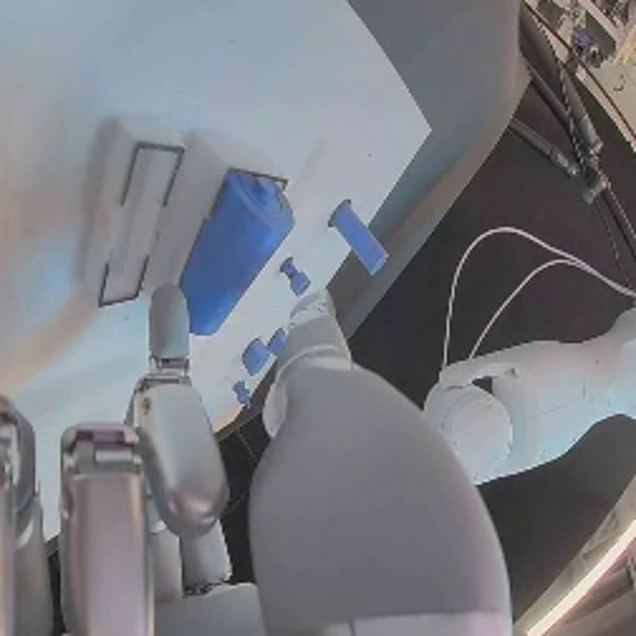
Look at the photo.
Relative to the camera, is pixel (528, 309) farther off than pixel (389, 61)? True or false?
true
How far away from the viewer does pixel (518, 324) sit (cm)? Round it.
65
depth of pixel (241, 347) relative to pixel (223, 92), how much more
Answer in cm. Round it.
17
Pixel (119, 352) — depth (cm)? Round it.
16
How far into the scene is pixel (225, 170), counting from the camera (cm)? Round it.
12
